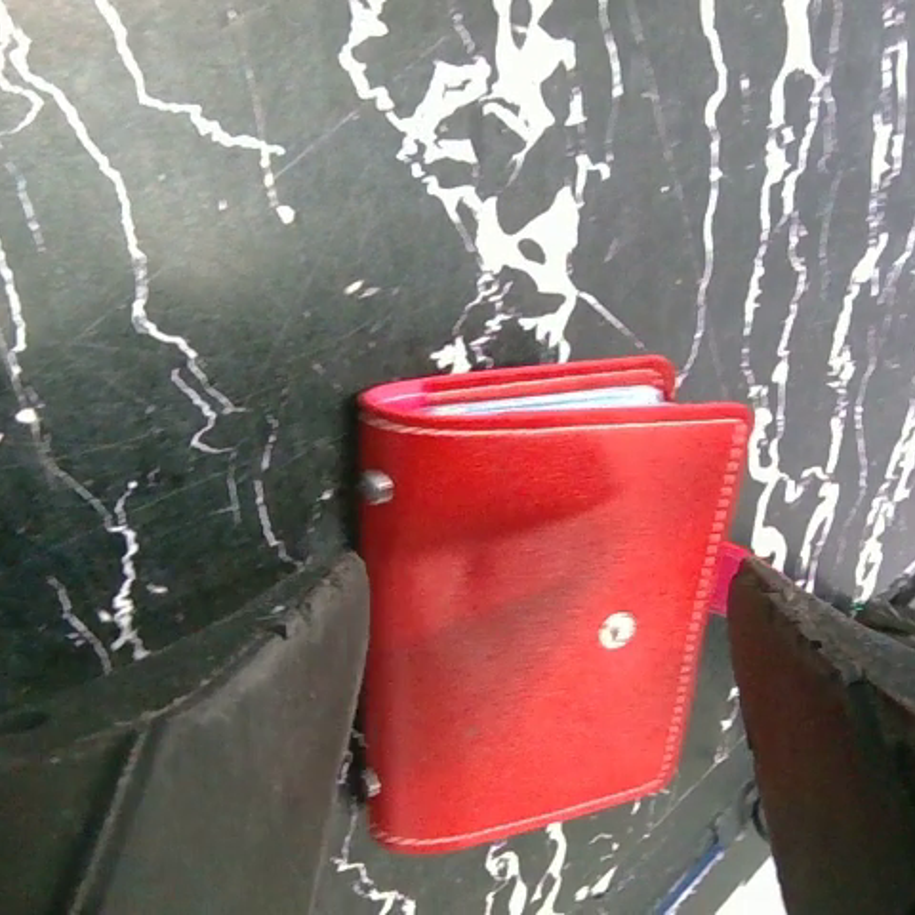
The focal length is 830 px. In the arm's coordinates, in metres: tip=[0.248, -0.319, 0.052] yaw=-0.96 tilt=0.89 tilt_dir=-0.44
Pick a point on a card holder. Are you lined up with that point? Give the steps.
Card holder: at (540, 513)
Spot straight below the gripper: (493, 535)
Gap right in the picture ≈ 0.010 m
Gap up in the picture ≈ 0.002 m
Picture right, in the arm's axes = (cos(yaw), sin(yaw)) = (cos(-0.96), sin(-0.96)) = (0.574, -0.819)
Picture up, in the arm's axes = (-sin(yaw), cos(yaw)) = (0.819, 0.574)
Move = gap right × picture right + gap up × picture up = 0.010 × (0.574, -0.819) + 0.002 × (0.819, 0.574) = (0.007, -0.007) m
New position = tip + move = (0.248, -0.319) + (0.007, -0.007) = (0.255, -0.326) m
Distance to move = √(0.007² + (-0.007)²) = 0.010 m
Lined up (within 0.02 m)? 0.010 < 0.02, so yes
